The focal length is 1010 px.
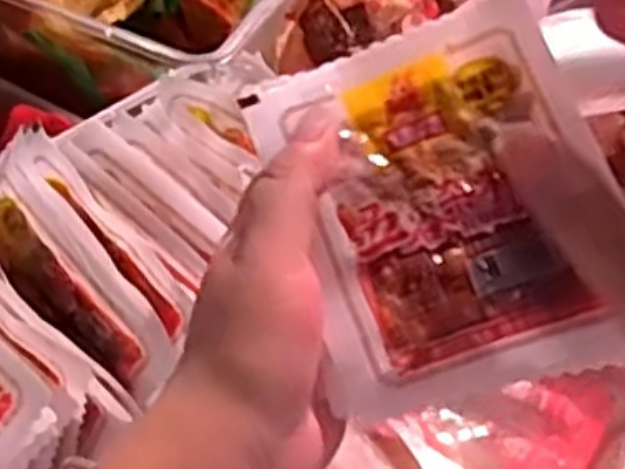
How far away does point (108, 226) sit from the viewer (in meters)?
0.394

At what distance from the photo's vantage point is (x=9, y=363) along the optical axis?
33.5 centimetres

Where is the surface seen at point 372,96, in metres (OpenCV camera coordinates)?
(0.018, -0.044, 0.334)

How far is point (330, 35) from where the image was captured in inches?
27.44

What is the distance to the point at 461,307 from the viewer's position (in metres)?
0.316

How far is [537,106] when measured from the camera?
12.85 inches

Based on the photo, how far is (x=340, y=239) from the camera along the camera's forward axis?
0.321 metres

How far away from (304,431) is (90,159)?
190 mm

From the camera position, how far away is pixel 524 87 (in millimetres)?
329

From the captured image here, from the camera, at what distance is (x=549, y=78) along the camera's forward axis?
32.7cm

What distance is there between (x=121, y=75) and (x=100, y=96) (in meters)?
0.022

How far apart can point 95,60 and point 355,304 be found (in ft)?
1.351

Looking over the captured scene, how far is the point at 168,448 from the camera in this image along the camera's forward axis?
28.2cm

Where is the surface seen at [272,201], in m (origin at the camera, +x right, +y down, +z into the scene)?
(-0.012, -0.010, 0.303)

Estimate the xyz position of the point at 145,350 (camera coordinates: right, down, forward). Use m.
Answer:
(-0.064, 0.044, 0.380)
